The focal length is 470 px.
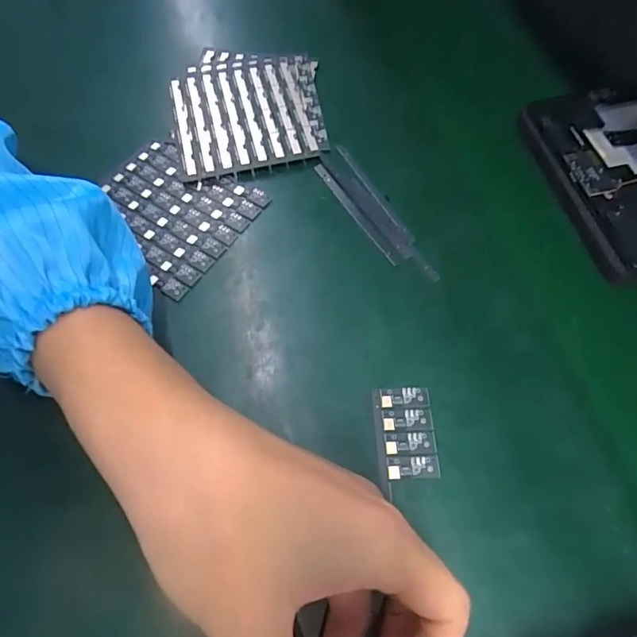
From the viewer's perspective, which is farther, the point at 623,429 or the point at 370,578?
the point at 623,429

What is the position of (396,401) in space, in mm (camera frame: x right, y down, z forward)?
(42, 44, 254)

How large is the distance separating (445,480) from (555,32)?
127.6cm

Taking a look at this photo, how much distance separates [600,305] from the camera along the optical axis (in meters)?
0.29

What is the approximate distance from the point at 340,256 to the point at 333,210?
3.6cm

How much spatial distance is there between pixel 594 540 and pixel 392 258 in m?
0.18

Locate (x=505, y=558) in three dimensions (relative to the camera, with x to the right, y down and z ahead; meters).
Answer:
(0.089, 0.114, 0.224)

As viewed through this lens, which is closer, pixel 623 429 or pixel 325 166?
pixel 623 429

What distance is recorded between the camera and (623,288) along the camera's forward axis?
0.29 m

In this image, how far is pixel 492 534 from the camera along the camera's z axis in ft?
0.75

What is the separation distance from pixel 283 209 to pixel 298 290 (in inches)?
2.47

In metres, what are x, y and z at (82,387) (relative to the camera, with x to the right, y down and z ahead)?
(-0.083, 0.024, 0.167)

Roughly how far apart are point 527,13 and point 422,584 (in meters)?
1.26

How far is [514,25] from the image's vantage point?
1081 mm

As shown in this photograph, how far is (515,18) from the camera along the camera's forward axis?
3.493 ft

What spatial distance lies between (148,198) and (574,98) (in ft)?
1.04

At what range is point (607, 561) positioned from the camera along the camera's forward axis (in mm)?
221

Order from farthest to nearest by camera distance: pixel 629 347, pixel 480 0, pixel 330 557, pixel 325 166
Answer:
pixel 480 0 → pixel 325 166 → pixel 629 347 → pixel 330 557

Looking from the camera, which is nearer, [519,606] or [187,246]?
[519,606]

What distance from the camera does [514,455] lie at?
0.803 feet

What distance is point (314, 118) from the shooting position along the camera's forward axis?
351mm

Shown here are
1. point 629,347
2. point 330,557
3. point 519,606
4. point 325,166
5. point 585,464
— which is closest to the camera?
point 330,557

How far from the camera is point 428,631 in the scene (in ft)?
0.57
